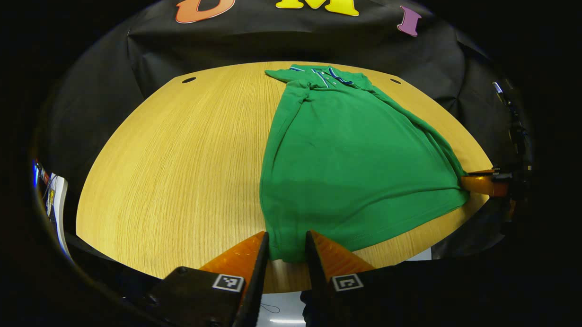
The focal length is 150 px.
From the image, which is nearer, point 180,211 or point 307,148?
point 180,211

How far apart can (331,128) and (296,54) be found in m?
0.485

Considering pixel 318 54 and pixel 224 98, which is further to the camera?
pixel 318 54

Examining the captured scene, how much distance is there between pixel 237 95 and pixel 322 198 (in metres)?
0.270

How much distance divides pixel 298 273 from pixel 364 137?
0.671 feet

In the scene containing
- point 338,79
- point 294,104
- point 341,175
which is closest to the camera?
point 341,175

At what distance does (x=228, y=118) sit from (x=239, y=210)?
166mm

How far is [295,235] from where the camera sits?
0.119 m

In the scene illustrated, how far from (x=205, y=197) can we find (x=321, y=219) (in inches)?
4.70

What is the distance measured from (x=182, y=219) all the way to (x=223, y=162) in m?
0.089

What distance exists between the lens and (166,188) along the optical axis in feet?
0.450

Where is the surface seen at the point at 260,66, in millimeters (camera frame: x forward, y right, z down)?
(401, -101, -369)

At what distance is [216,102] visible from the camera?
250mm

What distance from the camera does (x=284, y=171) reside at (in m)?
0.159

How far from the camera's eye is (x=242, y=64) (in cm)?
42.1

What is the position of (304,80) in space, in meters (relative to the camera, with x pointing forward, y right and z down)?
(0.285, 0.031, -0.207)

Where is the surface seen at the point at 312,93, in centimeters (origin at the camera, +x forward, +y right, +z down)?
(26.8, 4.2, -15.6)

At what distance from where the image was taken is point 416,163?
0.562 feet

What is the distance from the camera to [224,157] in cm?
17.0

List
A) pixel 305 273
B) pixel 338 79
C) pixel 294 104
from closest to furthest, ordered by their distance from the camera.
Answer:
pixel 305 273 < pixel 294 104 < pixel 338 79

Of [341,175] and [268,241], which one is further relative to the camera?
[341,175]

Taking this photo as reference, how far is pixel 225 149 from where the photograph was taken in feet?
0.583

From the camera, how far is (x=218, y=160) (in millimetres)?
167
